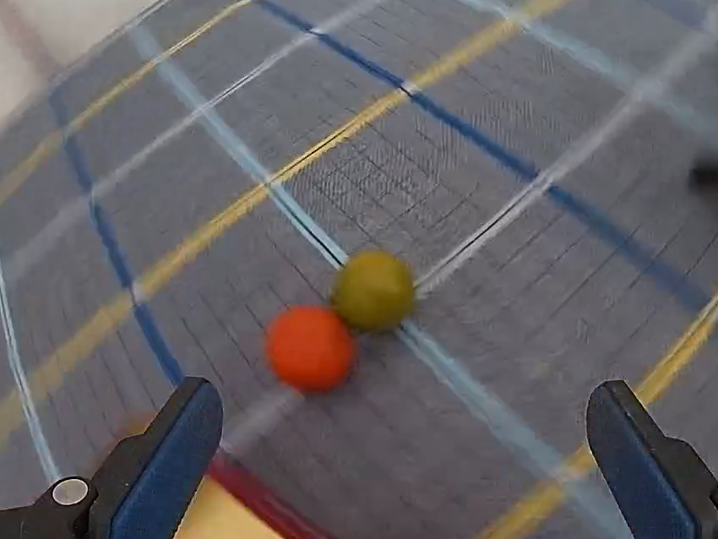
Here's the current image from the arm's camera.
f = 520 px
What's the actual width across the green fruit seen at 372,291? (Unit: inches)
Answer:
1.4 inches
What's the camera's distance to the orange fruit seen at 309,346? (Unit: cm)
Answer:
That's 21.3 centimeters.
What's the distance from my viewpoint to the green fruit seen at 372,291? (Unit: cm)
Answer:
22.1 centimeters from the camera.
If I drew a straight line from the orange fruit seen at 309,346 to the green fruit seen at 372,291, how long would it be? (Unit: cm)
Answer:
Roughly 3.6 centimeters.
